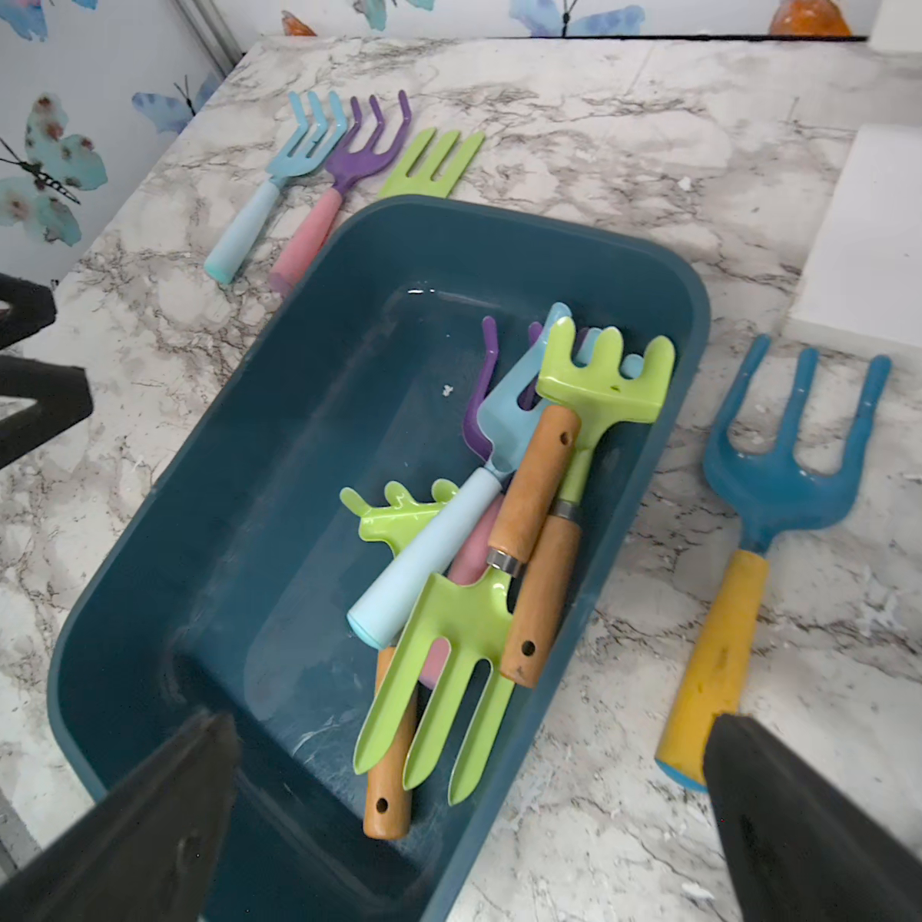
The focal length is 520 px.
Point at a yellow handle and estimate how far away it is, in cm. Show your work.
Location: (711, 686)
Opposite edges: (676, 780), (762, 557)
Apparent size = √((762 - 676)² + (780 - 557)²) = 239 px
Physical size ≈ 10.1 cm
Depth = focal length · physical size / apparent size = 520 · 10.1 / 239 = 22.0 cm
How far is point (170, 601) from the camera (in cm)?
32.2
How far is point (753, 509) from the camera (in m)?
0.258
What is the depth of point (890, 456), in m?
0.261
